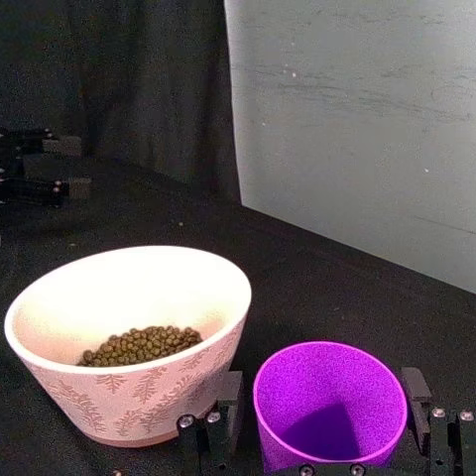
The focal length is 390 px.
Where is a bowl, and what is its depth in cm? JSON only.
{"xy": [129, 341], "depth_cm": 27.6}
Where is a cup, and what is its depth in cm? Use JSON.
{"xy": [330, 405], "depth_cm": 16.6}
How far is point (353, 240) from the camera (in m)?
0.856
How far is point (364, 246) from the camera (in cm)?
84.0
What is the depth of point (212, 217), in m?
0.548
